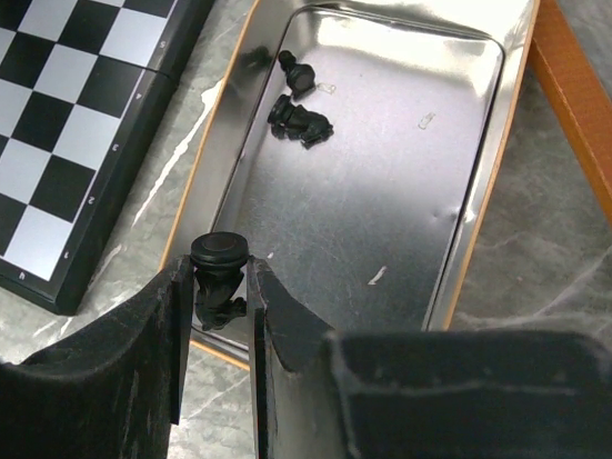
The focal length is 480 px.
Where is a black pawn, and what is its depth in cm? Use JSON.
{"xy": [300, 72], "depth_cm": 25.2}
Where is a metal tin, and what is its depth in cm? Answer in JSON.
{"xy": [355, 210], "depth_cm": 24.1}
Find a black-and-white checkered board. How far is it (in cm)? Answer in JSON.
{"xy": [6, 49], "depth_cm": 29.9}
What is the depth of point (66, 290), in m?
0.26
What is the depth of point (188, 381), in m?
0.24
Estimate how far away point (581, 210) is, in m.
0.22
